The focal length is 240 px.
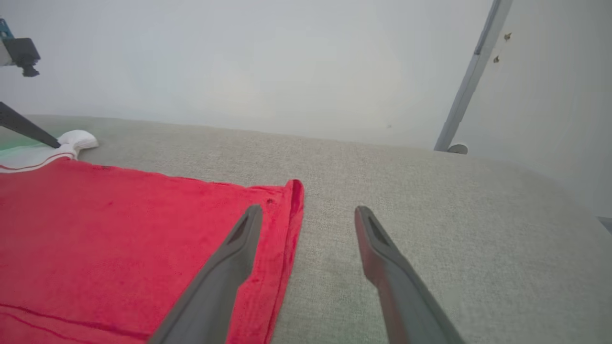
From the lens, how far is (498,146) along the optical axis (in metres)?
0.492

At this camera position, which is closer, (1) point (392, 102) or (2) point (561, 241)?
(2) point (561, 241)

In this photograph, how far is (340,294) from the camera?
6.70 inches

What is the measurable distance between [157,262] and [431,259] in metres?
0.221

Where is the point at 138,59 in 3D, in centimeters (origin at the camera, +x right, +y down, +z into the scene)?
(-34.8, -23.2, 48.0)

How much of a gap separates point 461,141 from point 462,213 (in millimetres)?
329

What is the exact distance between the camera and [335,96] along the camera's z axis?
1.543 feet

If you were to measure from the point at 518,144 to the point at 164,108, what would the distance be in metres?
0.778

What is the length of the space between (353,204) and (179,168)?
0.667 feet

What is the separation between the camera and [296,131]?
53.2 cm

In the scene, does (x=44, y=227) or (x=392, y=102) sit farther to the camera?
(x=392, y=102)

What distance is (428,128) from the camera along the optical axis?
0.485m

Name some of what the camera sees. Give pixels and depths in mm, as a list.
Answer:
- grey pole (466, 91): 430 mm

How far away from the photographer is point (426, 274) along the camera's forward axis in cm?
18.5

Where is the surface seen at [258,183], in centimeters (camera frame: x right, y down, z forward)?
(-5.0, 1.4, 25.8)

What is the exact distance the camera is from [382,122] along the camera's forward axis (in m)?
0.491

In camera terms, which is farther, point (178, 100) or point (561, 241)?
point (178, 100)

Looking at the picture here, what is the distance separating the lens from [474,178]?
0.287m
